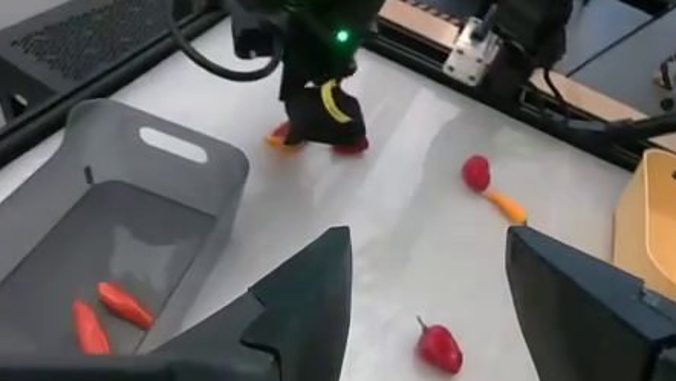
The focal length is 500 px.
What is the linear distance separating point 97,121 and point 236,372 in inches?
15.55

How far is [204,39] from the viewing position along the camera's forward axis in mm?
613

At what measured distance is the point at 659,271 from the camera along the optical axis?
404mm

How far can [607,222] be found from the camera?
549 mm

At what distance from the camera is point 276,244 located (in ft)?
1.432

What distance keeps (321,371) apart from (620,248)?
50.6cm

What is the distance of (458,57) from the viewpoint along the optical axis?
0.683 m

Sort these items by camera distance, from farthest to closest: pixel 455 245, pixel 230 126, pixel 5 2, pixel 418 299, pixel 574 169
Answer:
pixel 5 2 > pixel 574 169 > pixel 230 126 > pixel 455 245 > pixel 418 299

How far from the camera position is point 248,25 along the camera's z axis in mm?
384

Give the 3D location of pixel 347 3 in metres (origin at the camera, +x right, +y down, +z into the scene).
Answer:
(0.008, -0.142, 0.373)

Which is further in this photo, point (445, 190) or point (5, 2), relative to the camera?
point (5, 2)

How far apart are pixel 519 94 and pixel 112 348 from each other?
0.552m

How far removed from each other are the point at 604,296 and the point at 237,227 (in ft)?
1.283

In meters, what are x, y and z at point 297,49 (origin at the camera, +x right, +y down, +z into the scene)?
(-0.032, -0.116, 0.407)

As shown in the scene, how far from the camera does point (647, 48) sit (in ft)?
9.882

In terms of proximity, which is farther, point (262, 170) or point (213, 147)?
point (262, 170)

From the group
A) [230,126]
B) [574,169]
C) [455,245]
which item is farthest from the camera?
[574,169]

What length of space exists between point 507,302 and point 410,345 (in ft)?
0.357

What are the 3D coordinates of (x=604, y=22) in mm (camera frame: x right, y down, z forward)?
(1626, -1024, 2831)

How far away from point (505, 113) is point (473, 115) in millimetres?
54

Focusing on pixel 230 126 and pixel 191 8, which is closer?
pixel 230 126

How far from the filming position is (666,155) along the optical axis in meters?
0.533

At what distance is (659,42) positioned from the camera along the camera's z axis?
3.073 metres
